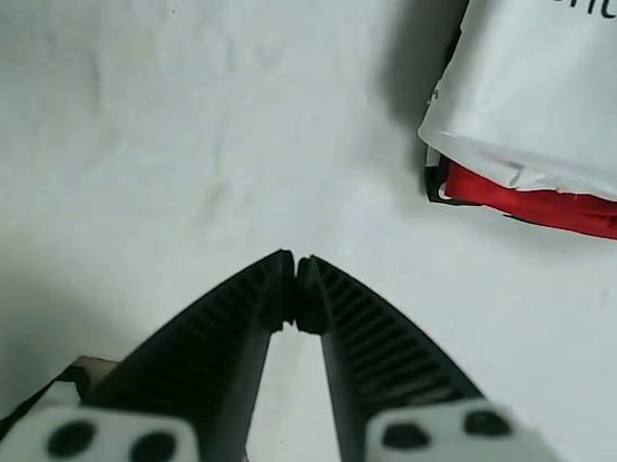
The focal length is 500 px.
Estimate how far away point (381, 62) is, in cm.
25.4
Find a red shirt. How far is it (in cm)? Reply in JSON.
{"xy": [549, 197], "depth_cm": 24.4}
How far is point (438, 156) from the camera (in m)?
0.254
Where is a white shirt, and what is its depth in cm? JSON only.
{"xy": [571, 59], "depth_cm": 21.8}
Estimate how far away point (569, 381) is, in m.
0.297
